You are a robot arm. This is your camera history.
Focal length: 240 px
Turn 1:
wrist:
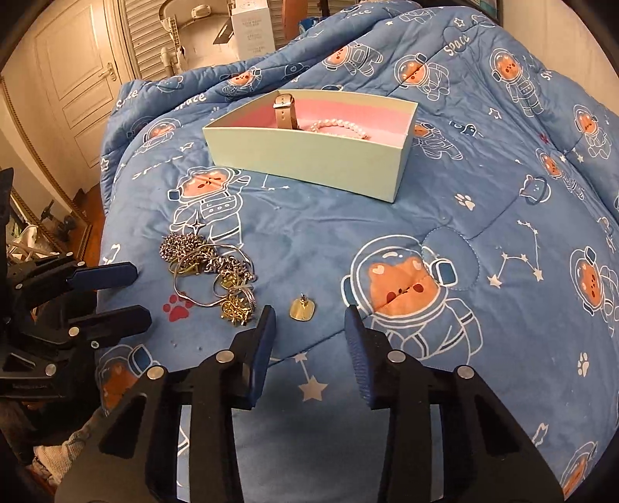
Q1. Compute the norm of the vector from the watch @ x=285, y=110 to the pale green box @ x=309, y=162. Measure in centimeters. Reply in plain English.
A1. Straight-line distance, the watch @ x=285, y=110 to the pale green box @ x=309, y=162: 8.7 cm.

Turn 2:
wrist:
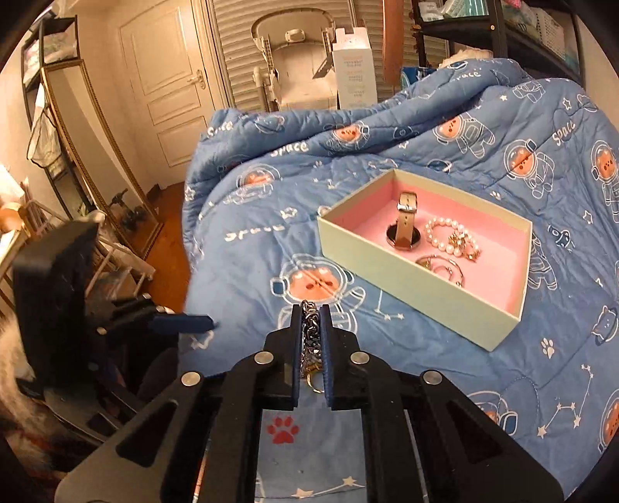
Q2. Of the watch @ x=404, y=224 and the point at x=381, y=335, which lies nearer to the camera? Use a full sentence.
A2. Of the watch @ x=404, y=224 and the point at x=381, y=335, nearest the camera position is the point at x=381, y=335.

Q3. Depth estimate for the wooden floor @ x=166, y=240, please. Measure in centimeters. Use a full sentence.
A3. The picture puts the wooden floor @ x=166, y=240 at a depth of 141.1 cm.

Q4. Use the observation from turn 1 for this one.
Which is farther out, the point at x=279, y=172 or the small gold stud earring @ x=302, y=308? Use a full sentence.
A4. Ranking the point at x=279, y=172 and the small gold stud earring @ x=302, y=308 by depth, the farther comes out as the point at x=279, y=172.

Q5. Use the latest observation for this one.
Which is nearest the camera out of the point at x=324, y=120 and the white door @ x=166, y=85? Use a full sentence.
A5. Of the point at x=324, y=120 and the white door @ x=166, y=85, the lower depth value goes to the point at x=324, y=120.

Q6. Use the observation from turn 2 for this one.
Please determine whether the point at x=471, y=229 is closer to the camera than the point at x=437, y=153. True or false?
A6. true

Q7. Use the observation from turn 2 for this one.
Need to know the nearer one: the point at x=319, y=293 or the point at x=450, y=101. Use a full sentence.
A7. Looking at the point at x=319, y=293 and the point at x=450, y=101, the camera sits closer to the point at x=319, y=293.

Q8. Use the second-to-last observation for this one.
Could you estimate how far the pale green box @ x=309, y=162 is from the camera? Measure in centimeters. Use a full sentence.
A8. The distance between the lens and the pale green box @ x=309, y=162 is 18.8 cm.

